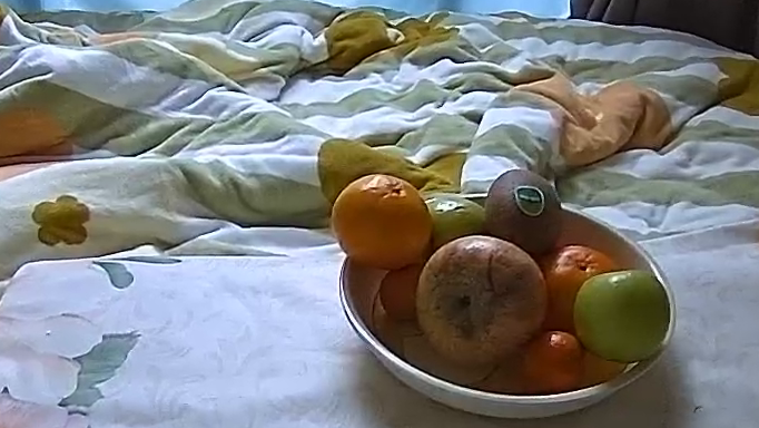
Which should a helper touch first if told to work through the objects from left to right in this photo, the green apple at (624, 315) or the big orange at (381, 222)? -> the big orange
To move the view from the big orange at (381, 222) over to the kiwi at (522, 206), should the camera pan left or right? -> right
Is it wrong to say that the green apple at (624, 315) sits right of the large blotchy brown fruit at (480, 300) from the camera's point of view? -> no
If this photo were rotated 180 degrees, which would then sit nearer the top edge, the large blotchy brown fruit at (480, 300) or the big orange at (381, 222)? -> the large blotchy brown fruit
